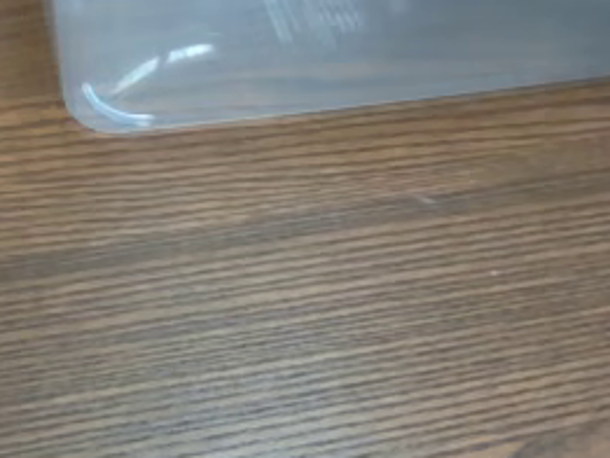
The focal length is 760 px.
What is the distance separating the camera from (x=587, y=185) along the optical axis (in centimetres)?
29.3

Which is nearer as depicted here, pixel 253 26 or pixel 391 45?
pixel 253 26

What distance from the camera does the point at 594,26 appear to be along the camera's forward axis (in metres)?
0.30

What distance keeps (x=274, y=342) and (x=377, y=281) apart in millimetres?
42

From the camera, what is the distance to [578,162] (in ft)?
0.99

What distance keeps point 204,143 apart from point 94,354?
0.09 metres

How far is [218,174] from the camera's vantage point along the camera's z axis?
0.867 ft

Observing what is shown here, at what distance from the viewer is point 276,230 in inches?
9.99

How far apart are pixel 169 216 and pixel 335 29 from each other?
0.08 metres

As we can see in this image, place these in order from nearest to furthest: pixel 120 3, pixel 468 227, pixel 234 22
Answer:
1. pixel 120 3
2. pixel 234 22
3. pixel 468 227

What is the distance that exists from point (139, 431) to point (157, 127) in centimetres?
11.4

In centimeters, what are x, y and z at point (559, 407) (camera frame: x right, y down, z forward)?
(7.2, 5.2, 23.3)

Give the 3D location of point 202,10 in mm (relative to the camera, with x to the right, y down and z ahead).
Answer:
(-32, -66, 230)

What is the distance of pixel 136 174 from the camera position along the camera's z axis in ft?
0.84

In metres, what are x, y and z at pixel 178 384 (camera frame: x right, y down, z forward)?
(-0.036, 0.044, 0.213)

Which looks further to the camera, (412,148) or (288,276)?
(412,148)

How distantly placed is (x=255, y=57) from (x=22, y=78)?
0.09 m

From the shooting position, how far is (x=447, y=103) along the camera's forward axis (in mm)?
307

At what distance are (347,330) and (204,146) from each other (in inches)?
3.35

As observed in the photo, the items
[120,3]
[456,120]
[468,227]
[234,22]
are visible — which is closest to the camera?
[120,3]

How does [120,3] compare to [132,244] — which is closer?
[120,3]

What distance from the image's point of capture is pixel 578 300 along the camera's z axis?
0.26 meters

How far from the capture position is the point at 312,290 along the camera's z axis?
0.793ft
